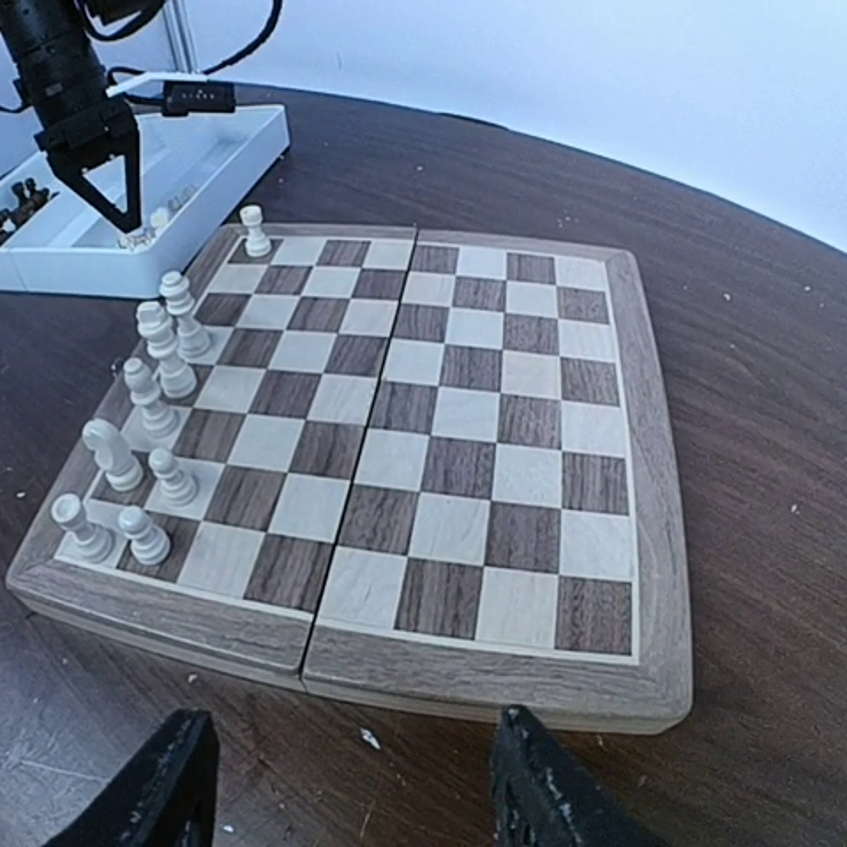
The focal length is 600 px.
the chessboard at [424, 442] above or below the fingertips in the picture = above
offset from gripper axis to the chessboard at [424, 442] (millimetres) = right: 35 / down: 28
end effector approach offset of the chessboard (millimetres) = 174
